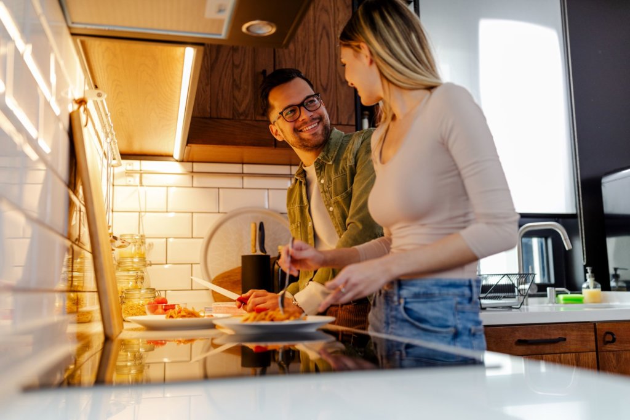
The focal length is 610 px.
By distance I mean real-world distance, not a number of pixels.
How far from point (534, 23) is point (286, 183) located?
1494mm

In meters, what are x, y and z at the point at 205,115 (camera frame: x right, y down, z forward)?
(-0.39, -0.33, 2.16)

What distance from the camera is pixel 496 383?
1.50 ft

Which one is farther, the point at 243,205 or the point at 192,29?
the point at 243,205

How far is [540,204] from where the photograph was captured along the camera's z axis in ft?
9.36

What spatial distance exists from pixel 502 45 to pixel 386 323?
7.37ft

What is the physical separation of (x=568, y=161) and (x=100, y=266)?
238cm

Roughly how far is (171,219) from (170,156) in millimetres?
252

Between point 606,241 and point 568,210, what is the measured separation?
0.77ft

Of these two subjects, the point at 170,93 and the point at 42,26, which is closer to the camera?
the point at 42,26

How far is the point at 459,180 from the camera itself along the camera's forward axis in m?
1.02

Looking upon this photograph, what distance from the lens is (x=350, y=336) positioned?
93 cm

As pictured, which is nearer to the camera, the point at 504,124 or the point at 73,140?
the point at 73,140

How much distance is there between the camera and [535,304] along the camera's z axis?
8.75ft

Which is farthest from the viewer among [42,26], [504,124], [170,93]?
[504,124]

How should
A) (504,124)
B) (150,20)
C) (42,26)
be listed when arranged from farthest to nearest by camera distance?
(504,124) → (150,20) → (42,26)

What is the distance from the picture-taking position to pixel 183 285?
7.82 feet

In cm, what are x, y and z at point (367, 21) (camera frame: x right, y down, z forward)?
(10, -35, 113)

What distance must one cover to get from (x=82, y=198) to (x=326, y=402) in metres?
1.05

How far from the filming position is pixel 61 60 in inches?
41.4

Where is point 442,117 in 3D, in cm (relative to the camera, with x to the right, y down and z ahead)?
(21, -15, 100)

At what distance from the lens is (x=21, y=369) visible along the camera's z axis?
1.96ft

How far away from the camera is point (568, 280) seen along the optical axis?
2.82 meters
